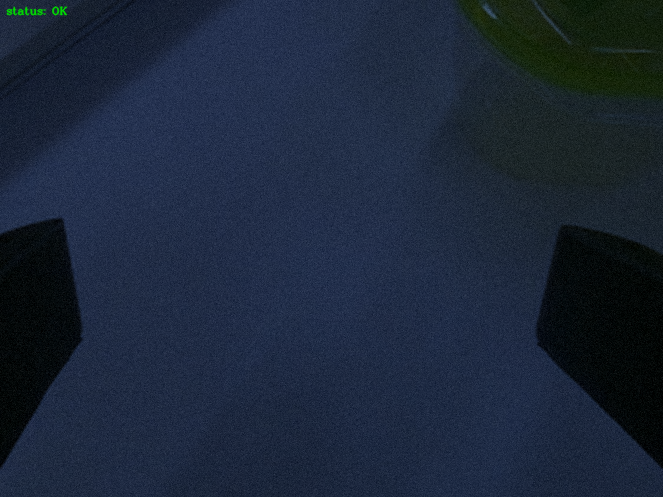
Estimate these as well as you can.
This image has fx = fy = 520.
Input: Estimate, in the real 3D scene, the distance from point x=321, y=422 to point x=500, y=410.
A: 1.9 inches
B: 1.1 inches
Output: A
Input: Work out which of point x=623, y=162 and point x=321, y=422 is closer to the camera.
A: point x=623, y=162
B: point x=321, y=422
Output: B
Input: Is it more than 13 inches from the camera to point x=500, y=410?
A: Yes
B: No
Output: B
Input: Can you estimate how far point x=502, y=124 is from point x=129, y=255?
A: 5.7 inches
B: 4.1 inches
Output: A
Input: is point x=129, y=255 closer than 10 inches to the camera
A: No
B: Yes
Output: B
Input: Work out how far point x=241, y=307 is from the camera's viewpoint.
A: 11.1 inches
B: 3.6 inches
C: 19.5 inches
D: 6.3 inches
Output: D
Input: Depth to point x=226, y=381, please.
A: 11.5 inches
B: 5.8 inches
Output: B
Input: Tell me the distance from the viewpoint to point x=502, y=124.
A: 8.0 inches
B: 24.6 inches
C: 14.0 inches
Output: A
